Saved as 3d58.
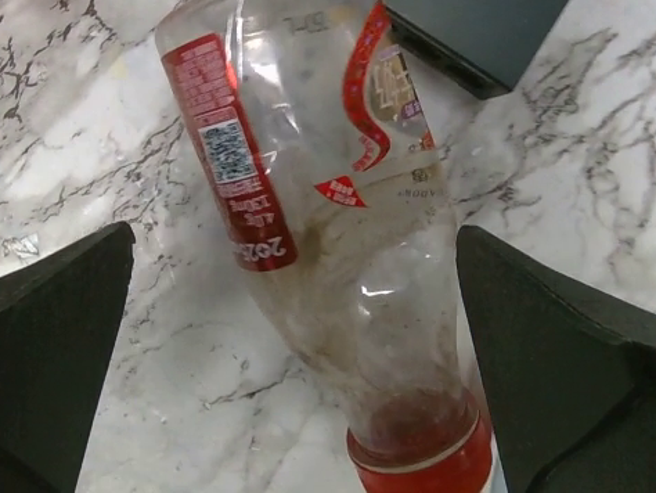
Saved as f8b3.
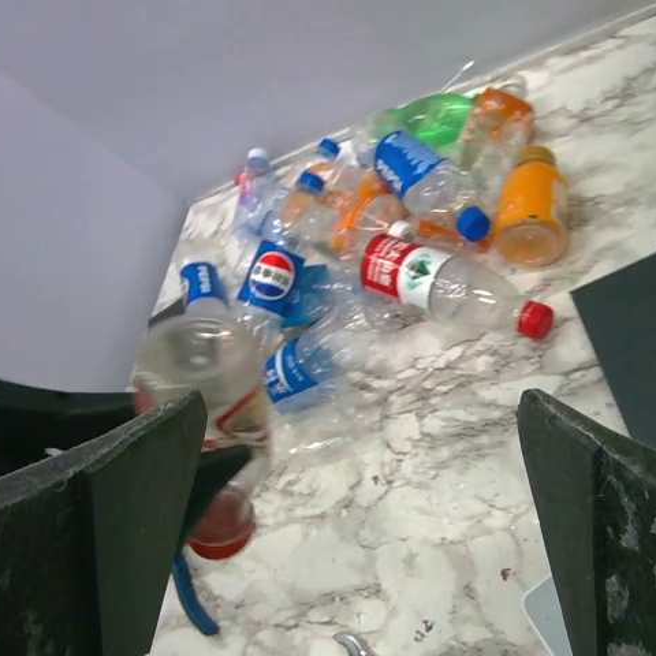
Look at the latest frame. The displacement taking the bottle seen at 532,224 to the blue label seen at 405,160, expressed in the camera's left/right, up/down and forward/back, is 4 inches left, 3 inches up and 4 inches forward.
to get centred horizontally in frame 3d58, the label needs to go right.
